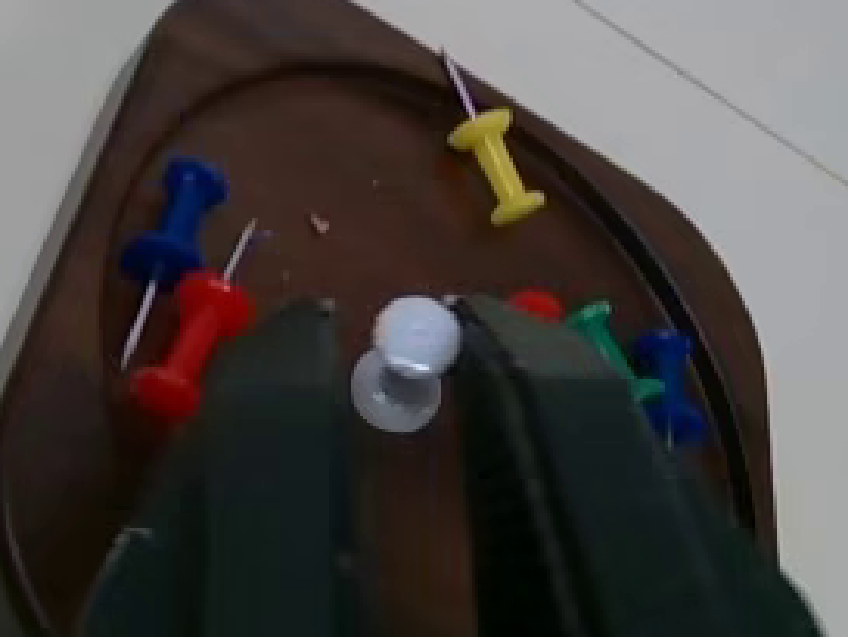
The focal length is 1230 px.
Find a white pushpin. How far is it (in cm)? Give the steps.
Location: (414, 340)
Endpoints: (383, 430), (426, 300)
Apparent size = √((426 - 383)² + (430 - 300)²) = 137 px
Real size ≈ 1.3 cm
Distance from the camera = focal length · real size / apparent size = 1230 · 1.3 / 137 = 11.7 cm
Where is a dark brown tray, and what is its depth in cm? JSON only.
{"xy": [324, 113], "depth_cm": 14.8}
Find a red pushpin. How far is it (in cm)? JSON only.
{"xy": [212, 309], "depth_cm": 11.9}
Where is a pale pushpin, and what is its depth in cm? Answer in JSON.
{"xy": [483, 135], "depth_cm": 15.6}
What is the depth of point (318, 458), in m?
0.068
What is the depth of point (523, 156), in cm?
16.5
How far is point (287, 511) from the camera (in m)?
0.064
